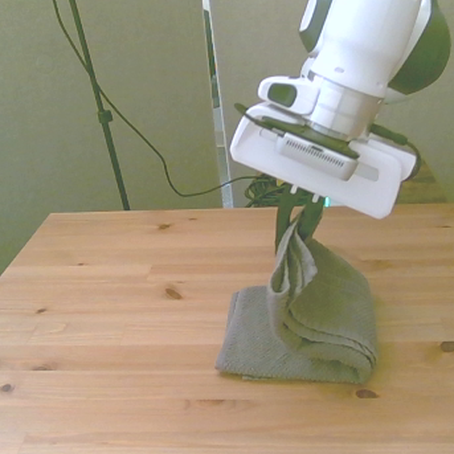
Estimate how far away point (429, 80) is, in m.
0.625
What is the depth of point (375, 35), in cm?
50.8
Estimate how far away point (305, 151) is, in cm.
59.1
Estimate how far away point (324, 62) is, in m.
0.539
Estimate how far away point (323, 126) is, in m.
0.549
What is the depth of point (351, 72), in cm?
52.7
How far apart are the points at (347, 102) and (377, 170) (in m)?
0.086
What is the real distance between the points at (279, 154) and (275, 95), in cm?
6.7
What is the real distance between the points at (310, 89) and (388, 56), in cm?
8.4
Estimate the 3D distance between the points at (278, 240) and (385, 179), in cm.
15.0
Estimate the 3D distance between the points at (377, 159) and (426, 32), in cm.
16.6
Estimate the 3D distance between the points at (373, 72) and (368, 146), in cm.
8.0
